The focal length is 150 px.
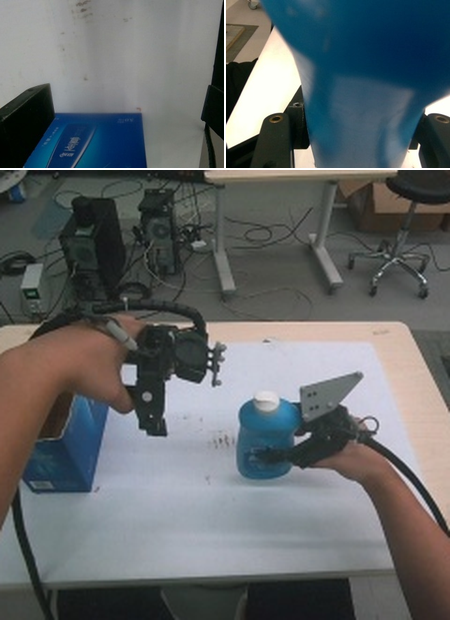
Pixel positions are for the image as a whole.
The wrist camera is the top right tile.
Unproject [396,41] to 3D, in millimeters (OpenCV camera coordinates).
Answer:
(15, -11, 40)

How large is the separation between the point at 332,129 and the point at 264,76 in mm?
241

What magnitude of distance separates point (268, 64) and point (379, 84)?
28.3cm

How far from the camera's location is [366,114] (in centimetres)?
5.7

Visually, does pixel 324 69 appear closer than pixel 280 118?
Yes

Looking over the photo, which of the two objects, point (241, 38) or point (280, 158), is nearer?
point (280, 158)

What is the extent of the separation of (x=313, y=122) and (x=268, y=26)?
1719 mm

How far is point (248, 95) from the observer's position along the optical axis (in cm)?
23.6

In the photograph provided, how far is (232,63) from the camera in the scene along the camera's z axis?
40.9cm

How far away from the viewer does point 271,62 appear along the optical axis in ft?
0.953

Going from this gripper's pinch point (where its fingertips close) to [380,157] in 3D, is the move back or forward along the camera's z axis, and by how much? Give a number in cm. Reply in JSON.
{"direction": "back", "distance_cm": 3.8}

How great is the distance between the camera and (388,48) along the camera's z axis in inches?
1.63

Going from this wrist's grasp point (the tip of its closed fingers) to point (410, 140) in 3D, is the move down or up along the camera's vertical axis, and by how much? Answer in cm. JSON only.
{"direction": "down", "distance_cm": 2.0}

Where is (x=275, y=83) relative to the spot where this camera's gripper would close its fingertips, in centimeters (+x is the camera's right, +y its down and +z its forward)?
(-11.4, -1.0, 14.5)

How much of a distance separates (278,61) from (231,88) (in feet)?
0.519

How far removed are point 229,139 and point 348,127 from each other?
0.199 m

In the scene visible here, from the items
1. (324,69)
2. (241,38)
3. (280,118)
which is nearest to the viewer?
(324,69)

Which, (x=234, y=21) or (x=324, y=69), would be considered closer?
(x=324, y=69)

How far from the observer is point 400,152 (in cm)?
7.7

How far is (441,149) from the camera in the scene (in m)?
0.056

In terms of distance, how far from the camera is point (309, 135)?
79mm

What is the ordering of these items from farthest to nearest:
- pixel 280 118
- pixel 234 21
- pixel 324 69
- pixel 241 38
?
pixel 234 21, pixel 241 38, pixel 280 118, pixel 324 69

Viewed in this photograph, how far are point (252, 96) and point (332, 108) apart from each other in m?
0.222

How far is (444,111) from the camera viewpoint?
0.240 metres

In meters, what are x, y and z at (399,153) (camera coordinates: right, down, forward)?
(0.031, 0.035, 0.077)

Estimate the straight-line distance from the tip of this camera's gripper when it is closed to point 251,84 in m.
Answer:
0.206

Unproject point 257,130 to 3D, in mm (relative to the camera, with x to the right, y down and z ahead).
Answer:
(-109, 63, 200)
